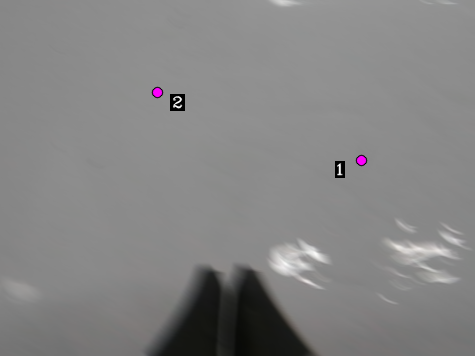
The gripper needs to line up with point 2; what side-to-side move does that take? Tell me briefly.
Probably 1.1 inches to the left.
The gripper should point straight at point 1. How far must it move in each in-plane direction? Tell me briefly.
Roughly 2.2 inches to the right and 0.0 inches up.
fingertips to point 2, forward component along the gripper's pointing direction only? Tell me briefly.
4.5 inches from the fingertips.
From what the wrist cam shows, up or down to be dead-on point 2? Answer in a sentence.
Camera frame says up.
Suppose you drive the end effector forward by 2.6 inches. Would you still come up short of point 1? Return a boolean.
true
